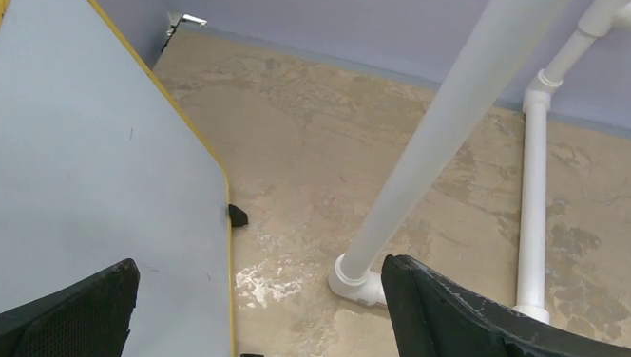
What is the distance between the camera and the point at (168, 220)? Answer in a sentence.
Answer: The point at (168, 220) lies at roughly 307 mm from the camera.
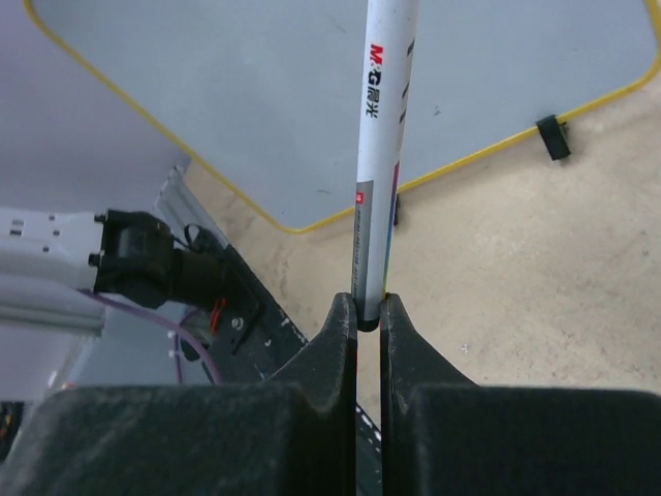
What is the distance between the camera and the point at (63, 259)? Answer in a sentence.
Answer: The point at (63, 259) lies at roughly 438 mm from the camera.
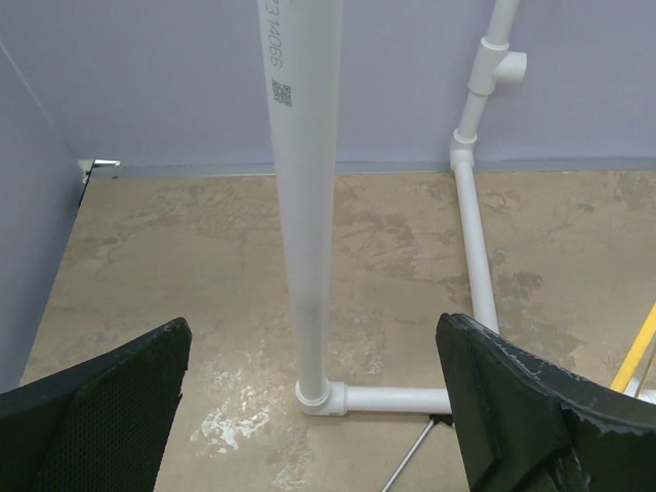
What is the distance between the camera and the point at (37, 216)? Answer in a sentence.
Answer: The point at (37, 216) lies at roughly 558 mm from the camera.
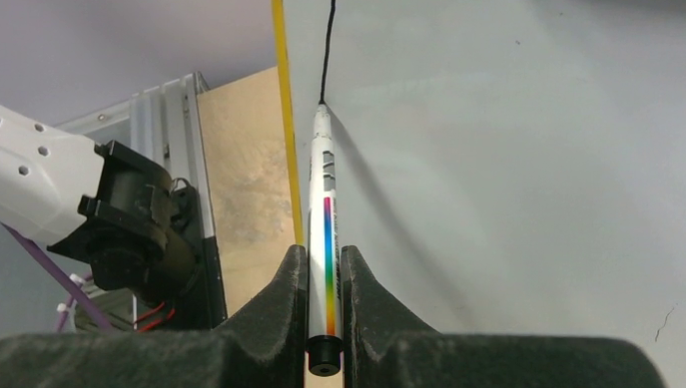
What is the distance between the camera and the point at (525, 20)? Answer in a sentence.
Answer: The point at (525, 20) lies at roughly 150 mm from the camera.
